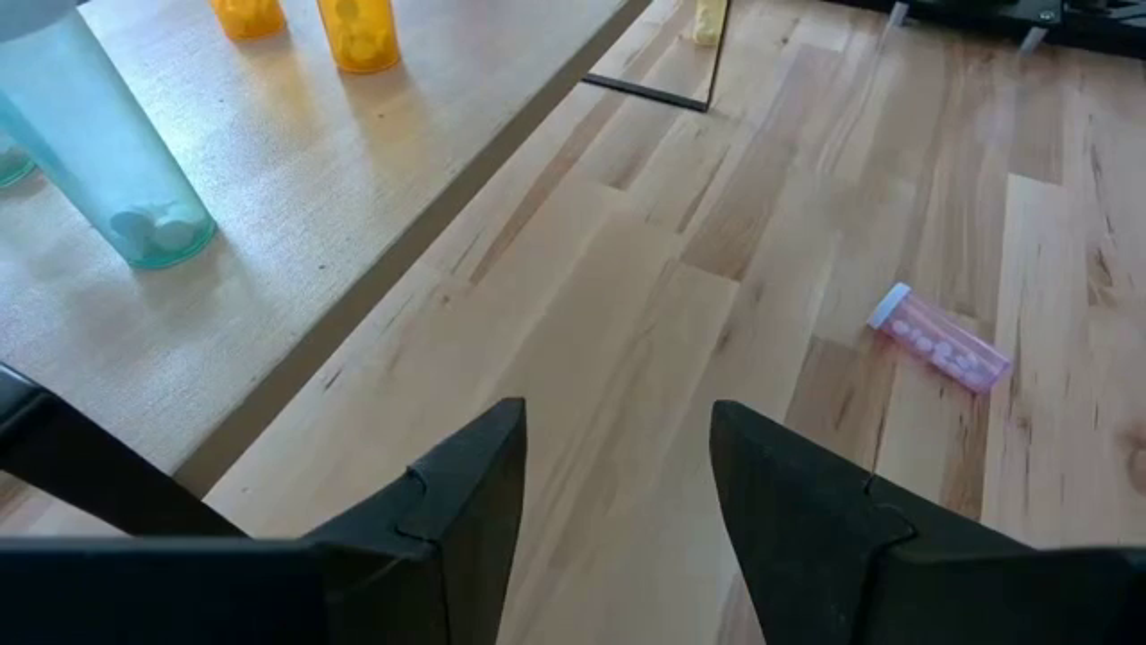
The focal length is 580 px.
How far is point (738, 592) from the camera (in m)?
0.232
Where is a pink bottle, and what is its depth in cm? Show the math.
Pixel: (908, 319)
Opposite edges: (927, 359), (953, 321)
Span in the image = √((953 − 927)² + (359 − 321)²) = 46 px
Physical span ≈ 2.3 cm
Depth = focal length × physical span / span in the image = 580 × 2.3 / 46 = 29.0 cm
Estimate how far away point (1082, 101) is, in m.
0.436
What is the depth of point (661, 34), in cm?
50.5
